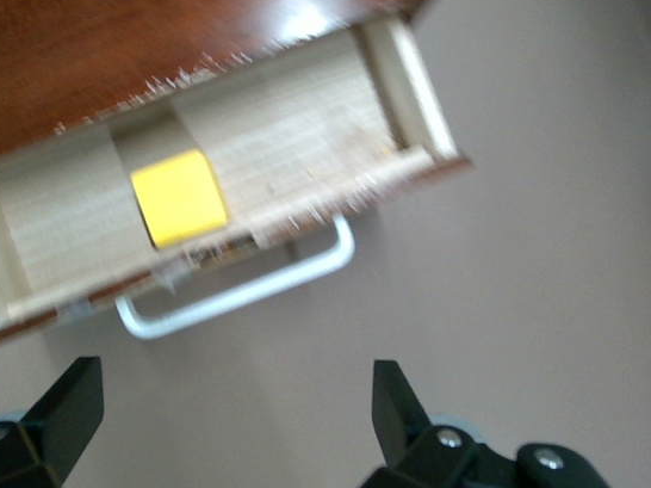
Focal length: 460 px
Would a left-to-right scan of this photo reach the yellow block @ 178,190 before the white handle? yes
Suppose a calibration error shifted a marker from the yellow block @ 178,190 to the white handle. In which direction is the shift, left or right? right
